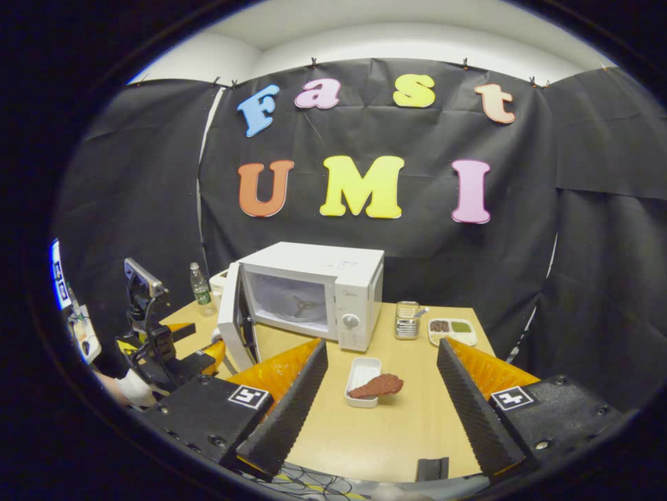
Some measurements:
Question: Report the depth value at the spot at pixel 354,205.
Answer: 0.985 meters.

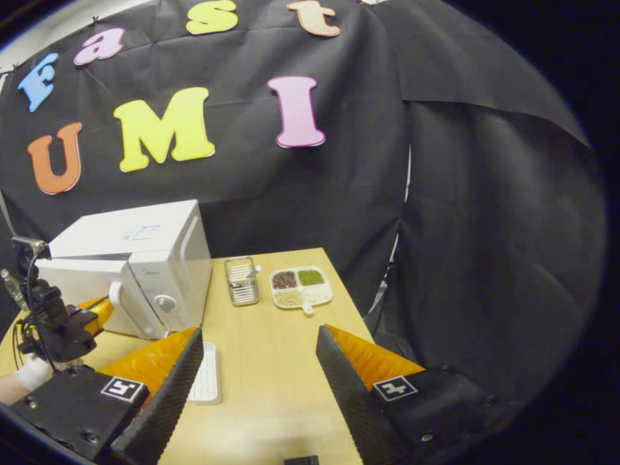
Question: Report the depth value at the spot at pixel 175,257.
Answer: 0.380 meters.

